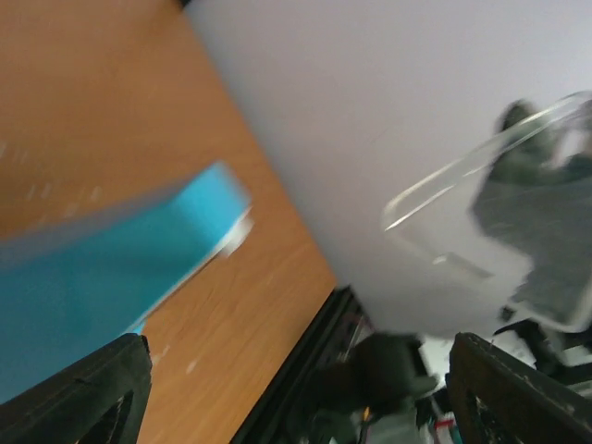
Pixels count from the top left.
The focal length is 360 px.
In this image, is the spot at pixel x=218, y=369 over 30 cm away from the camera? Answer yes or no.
yes
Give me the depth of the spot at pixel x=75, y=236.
14.7 cm
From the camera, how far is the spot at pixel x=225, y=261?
47.1 cm
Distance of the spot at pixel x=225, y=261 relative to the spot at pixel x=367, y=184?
36.5 cm
